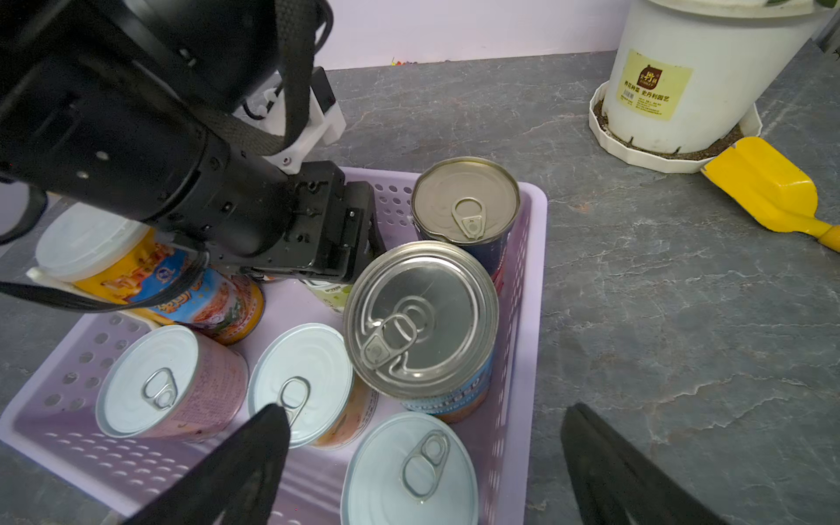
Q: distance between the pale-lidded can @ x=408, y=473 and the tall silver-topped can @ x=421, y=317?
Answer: 8.4cm.
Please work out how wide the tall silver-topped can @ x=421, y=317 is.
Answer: 8.4cm.
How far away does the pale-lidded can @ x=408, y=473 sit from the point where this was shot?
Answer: 16.6cm.
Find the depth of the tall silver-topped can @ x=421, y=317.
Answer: 16.1cm.
